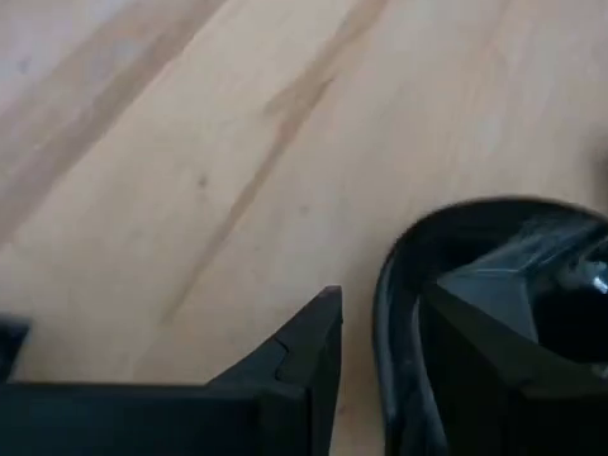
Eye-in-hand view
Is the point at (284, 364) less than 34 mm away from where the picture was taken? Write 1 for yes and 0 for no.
0
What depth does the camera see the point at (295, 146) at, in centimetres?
14.2 cm.
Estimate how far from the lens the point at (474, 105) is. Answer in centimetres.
16.5 cm.
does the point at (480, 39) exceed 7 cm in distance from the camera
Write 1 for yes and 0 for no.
1
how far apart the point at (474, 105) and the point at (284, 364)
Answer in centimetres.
14.4 cm.
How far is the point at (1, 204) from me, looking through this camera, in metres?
0.118 m.
